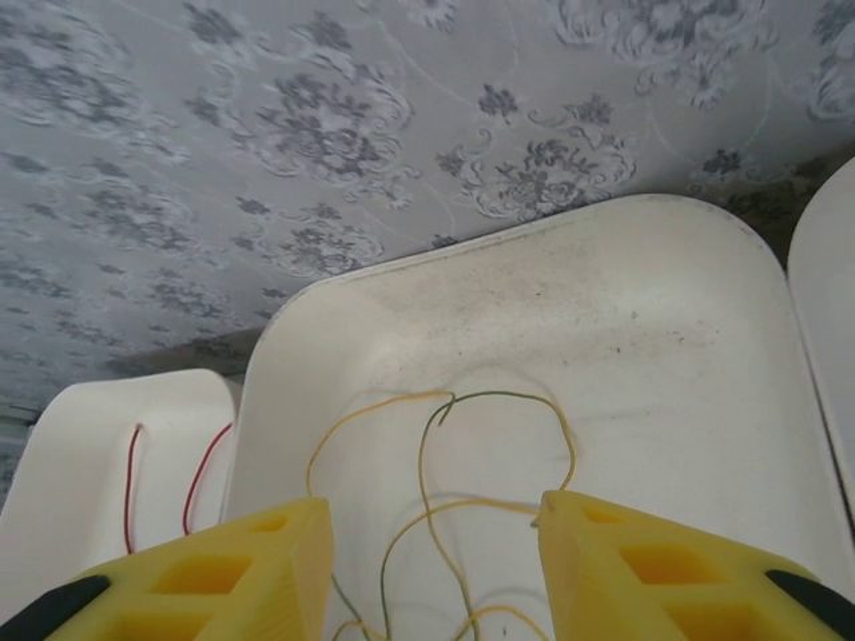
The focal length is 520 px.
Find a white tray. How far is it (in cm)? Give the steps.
Pixel: (60, 521)
Opposite edges: (21, 458), (180, 530)
Span in the image = sqrt((180 - 21)^2 + (530 - 458)^2) = 175 px
Real span ≈ 13.9 cm
Distance from the camera = focal length * real span / span in the image = 520 * 13.9 / 175 = 41.3 cm
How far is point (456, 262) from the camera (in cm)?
25.1
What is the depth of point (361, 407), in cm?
32.8
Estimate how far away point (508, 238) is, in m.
0.231
